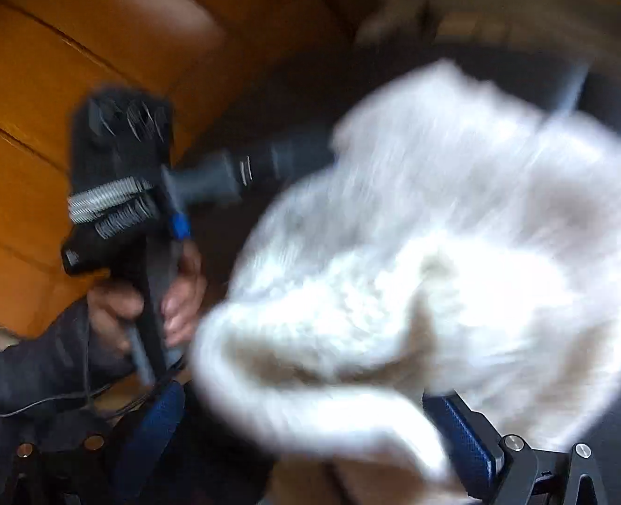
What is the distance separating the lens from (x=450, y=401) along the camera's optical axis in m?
0.09

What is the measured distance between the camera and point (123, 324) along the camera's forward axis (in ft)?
0.56

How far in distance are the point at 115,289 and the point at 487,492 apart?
216 mm

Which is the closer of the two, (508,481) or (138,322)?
(508,481)

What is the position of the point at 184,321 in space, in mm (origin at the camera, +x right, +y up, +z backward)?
(-91, -48, -189)

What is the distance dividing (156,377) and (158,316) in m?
0.05

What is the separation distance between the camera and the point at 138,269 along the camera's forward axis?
0.16m

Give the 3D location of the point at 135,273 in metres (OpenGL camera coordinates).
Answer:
(-0.113, -0.011, -0.162)

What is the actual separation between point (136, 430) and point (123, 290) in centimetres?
11.9

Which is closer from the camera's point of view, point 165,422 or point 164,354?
point 165,422

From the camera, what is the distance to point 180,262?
0.19 meters

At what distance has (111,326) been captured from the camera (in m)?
0.17

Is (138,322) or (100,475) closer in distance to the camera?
(100,475)

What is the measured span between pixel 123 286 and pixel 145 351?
0.163ft

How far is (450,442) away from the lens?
75 mm

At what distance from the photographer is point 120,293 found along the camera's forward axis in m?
0.16

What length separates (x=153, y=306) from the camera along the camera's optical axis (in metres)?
0.17
